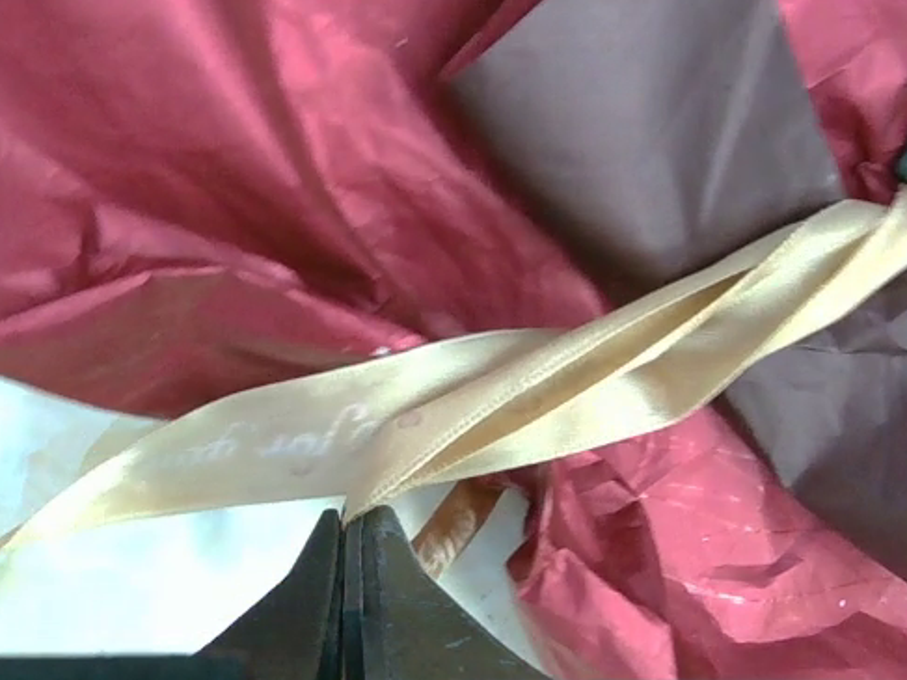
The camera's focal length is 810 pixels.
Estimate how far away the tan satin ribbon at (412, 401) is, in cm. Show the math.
True size ≈ 2.5 cm
Edges: (397, 354), (438, 482)
Apparent size = √((438 - 397)² + (482 - 354)²) = 134 px
Distance from the camera = focal length · true size / apparent size = 810 · 2.5 / 134 = 15.1 cm
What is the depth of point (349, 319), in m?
0.16
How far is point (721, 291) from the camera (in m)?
0.15
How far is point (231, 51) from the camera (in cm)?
15.0
